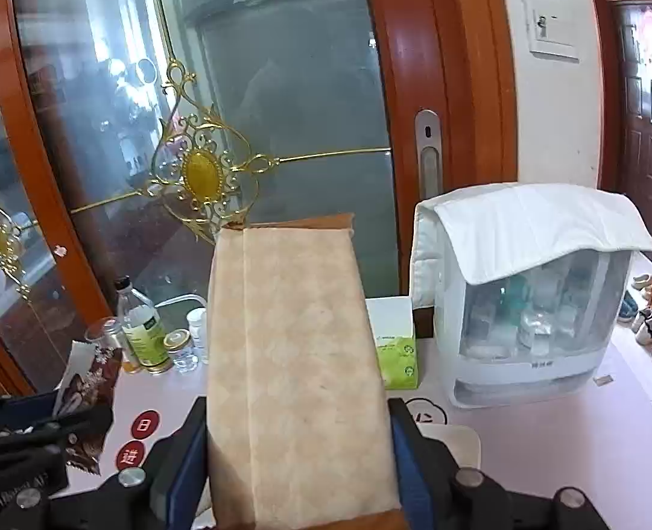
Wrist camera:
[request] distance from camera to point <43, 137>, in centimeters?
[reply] About 50.0 centimeters.
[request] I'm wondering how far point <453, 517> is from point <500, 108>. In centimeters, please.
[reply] About 50.0 centimeters.
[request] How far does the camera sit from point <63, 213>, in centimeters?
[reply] About 55.6 centimeters.
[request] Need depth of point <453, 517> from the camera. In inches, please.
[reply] About 2.5 inches.
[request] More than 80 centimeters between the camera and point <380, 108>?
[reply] No.
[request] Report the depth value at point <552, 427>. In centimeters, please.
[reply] About 40.6 centimeters.
